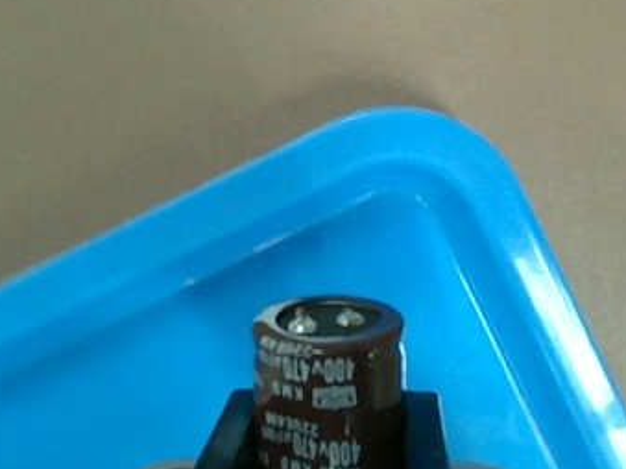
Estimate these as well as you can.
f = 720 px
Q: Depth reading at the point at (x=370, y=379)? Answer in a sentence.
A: That's 132 mm.
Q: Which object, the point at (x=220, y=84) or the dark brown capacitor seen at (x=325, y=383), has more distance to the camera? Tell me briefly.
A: The point at (x=220, y=84).
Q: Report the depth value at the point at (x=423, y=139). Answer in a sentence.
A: I'd estimate 182 mm.
